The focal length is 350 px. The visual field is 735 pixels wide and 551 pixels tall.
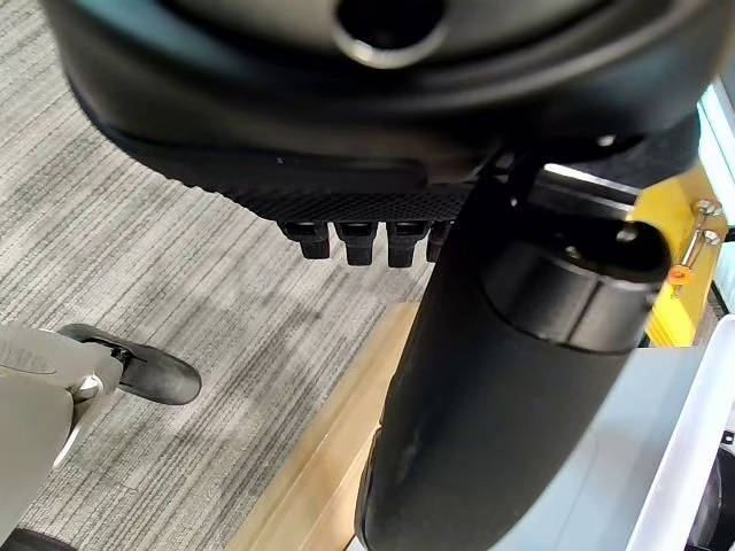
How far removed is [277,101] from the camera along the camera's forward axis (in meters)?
0.050

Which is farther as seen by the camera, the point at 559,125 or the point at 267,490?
the point at 267,490

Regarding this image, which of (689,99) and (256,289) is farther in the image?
(256,289)

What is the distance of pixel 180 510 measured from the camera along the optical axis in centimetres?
53.8

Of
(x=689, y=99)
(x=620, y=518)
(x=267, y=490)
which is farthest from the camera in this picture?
(x=267, y=490)

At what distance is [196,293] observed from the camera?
0.576m

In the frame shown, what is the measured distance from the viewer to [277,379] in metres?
0.617

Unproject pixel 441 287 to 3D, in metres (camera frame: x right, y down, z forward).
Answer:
(0.011, 0.000, 0.072)

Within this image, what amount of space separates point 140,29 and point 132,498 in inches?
26.63

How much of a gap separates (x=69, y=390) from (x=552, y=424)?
0.355 meters

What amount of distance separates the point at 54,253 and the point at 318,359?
427mm

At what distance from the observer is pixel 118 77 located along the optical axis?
4.7 centimetres

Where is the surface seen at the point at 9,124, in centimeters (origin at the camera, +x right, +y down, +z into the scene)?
(-53.9, -23.6, 48.7)

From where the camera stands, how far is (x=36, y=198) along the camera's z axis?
1.629 ft

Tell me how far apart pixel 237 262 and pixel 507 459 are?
0.608 m

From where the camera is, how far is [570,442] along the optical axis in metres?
0.074

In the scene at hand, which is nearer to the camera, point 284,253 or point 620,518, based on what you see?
point 620,518

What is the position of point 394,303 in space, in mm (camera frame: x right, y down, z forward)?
(19, 31, 740)

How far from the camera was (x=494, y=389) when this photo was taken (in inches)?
2.73

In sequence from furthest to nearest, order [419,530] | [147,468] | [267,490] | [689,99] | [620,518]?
[267,490] → [147,468] → [620,518] → [419,530] → [689,99]

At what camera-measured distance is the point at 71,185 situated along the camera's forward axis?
20.34 inches

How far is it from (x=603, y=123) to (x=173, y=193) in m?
0.660

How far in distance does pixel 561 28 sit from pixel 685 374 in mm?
417
